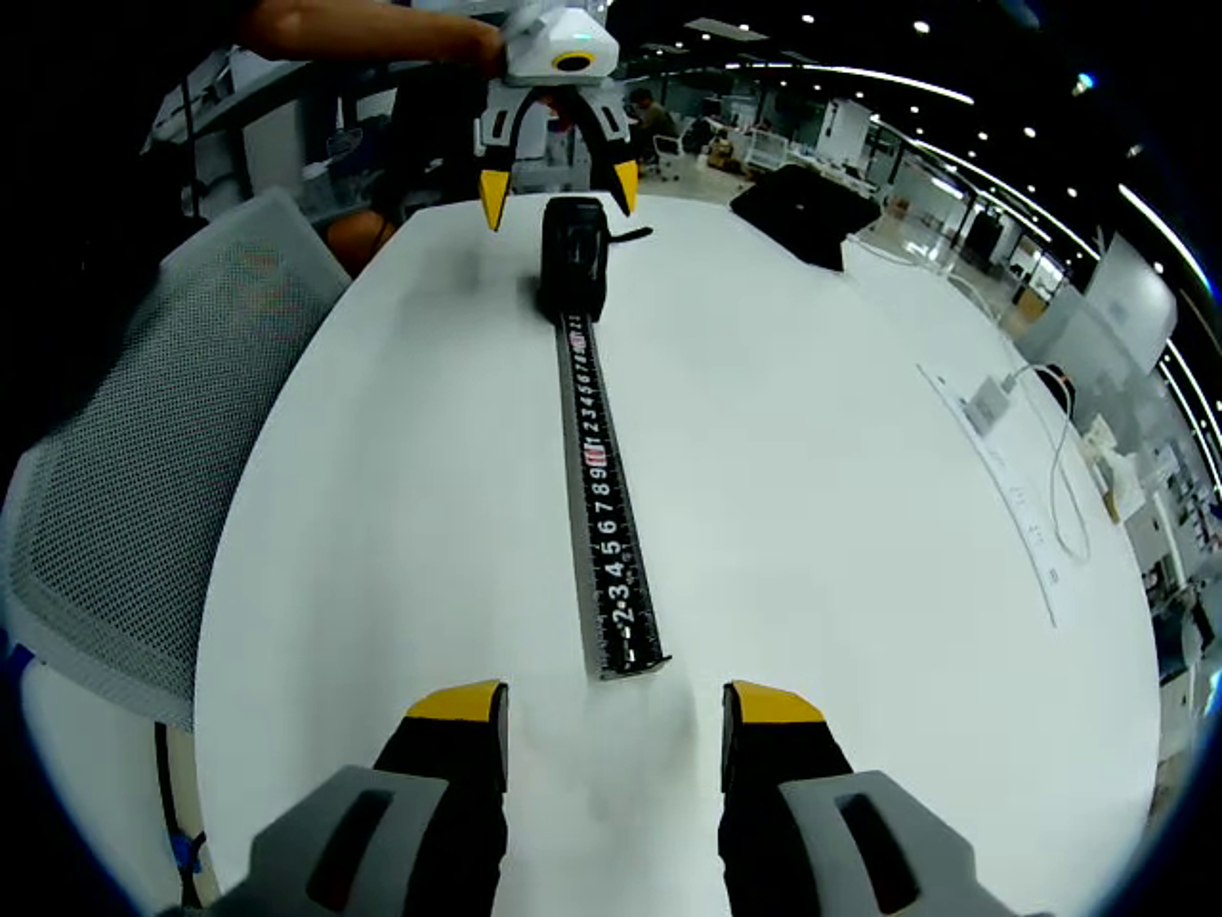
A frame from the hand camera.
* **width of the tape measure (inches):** 1
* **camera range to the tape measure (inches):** 6
